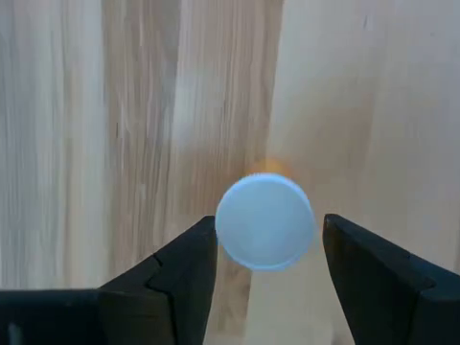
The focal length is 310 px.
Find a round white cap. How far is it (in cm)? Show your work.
Location: (264, 219)
Opposite edges: (230, 187), (299, 256)
Span in the image = √((299 − 230)² + (256 − 187)²) = 98 px
Actual span ≈ 2.8 cm
Distance = focal length × actual span ÷ span in the image = 310 × 2.8 ÷ 98 = 8.9 cm
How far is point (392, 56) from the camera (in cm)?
13.0
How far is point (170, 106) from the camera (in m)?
0.142
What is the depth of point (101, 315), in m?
0.036
